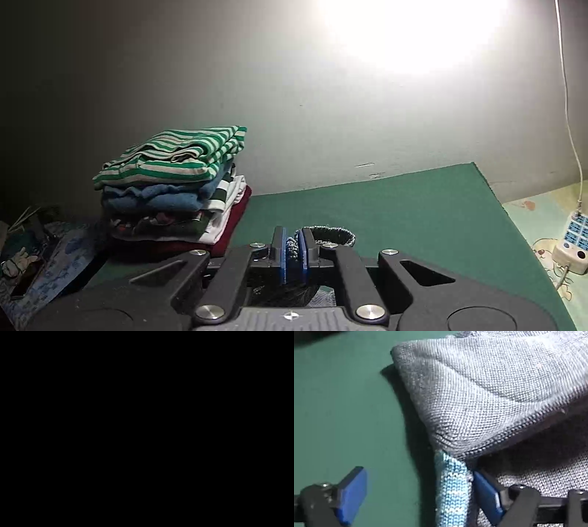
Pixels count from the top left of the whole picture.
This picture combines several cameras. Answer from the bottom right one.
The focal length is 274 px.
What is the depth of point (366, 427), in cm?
22.5
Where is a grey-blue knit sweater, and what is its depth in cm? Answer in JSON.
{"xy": [550, 383], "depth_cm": 15.1}
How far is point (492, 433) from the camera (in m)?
0.143
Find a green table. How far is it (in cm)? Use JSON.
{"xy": [323, 401], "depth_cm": 26.3}
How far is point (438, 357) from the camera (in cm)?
20.4
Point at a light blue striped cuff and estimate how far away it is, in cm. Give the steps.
Pixel: (453, 504)
Edge pixels: (435, 499), (471, 499)
Apparent size = 471 - 435 = 36 px
True size ≈ 1.8 cm
Distance = focal length × true size / apparent size = 274 × 1.8 / 36 = 13.7 cm
